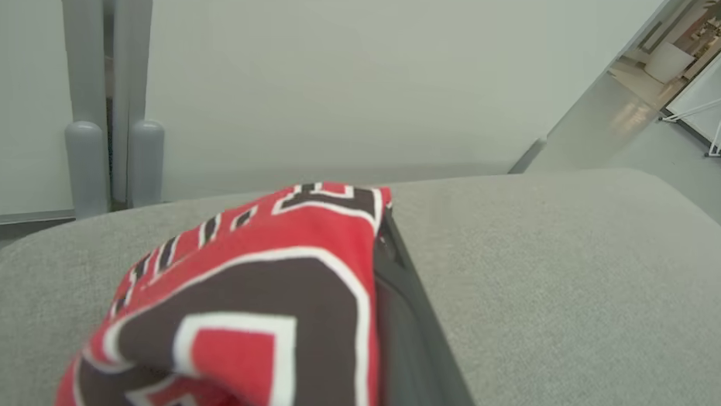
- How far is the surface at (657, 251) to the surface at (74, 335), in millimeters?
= 616
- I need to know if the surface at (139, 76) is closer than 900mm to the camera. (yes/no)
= yes
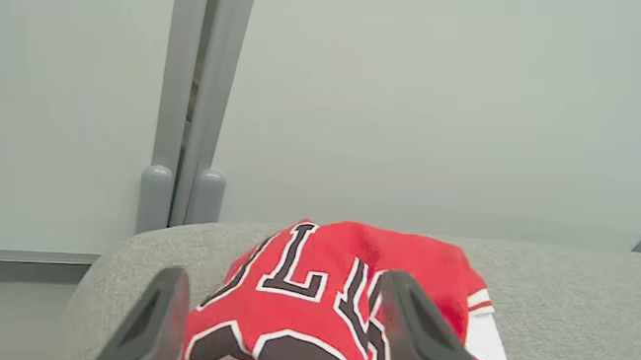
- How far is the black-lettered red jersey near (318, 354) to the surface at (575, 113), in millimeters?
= 727
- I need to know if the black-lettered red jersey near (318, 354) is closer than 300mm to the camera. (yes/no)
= yes
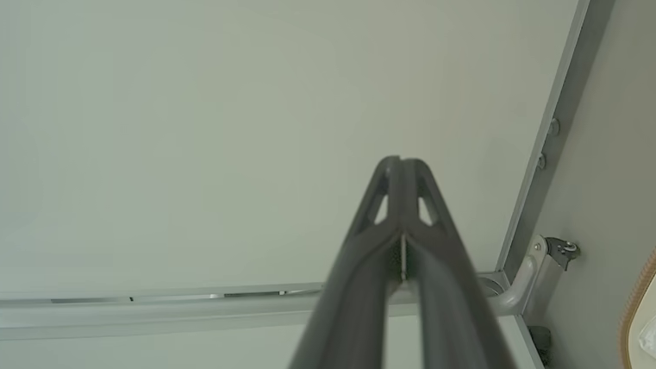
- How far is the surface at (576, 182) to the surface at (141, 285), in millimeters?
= 1015
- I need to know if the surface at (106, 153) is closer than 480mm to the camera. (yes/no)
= no
